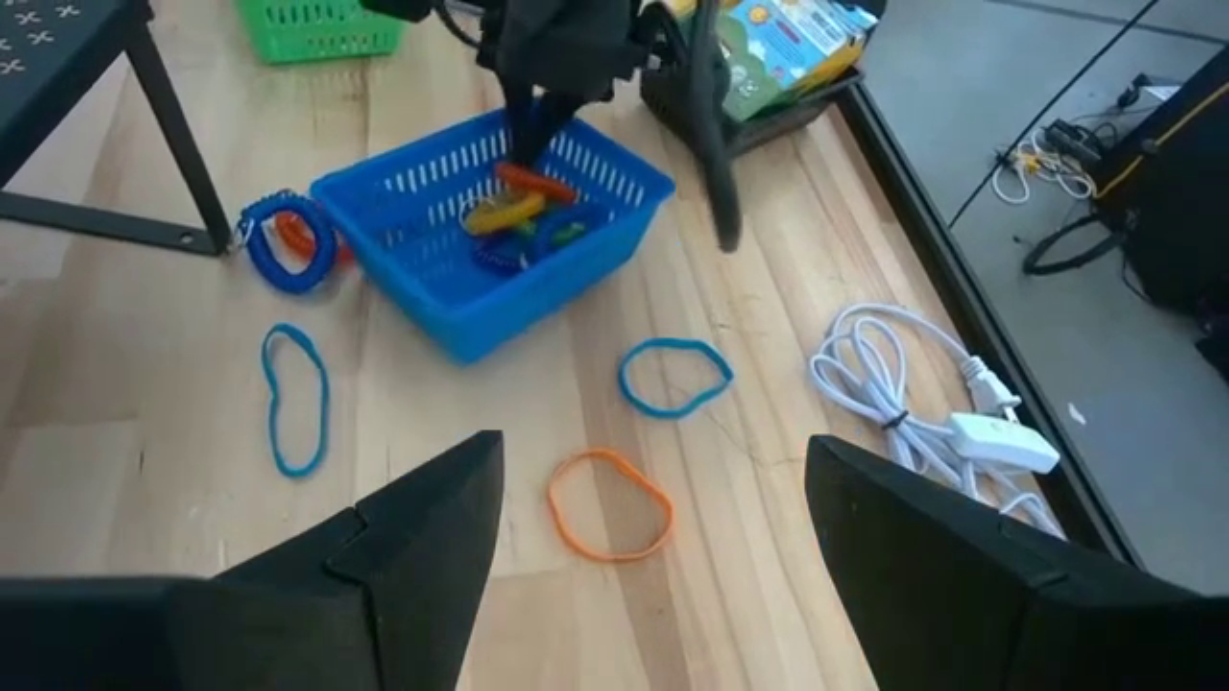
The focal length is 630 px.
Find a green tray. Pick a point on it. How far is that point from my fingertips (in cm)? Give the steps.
Where the fingertips would meet: at (670, 455), depth ≈ 10.9 cm
Green tray: at (342, 35), depth ≈ 40.8 cm
Forward = object depth − fingertip depth = 40.8 − 10.9 = 29.9 cm
Right of the fingertips ≈ -18.7 cm
Down from the fingertips ≈ -22.6 cm
Distance = √(forward² + right² + down²) = √(29.9² + (-18.7)² + (-22.6)²) = 41.9 cm
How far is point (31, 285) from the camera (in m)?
0.293
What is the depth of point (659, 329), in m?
0.370
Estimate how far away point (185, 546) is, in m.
0.252
